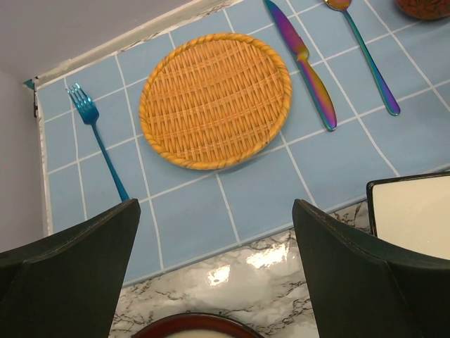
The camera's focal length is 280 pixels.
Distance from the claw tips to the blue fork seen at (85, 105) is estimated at 0.296 m.
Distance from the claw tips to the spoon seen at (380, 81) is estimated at 0.260 m.
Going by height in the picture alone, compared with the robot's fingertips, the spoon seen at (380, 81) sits higher.
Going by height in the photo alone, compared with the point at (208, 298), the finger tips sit higher.
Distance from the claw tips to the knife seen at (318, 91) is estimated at 0.222 m.
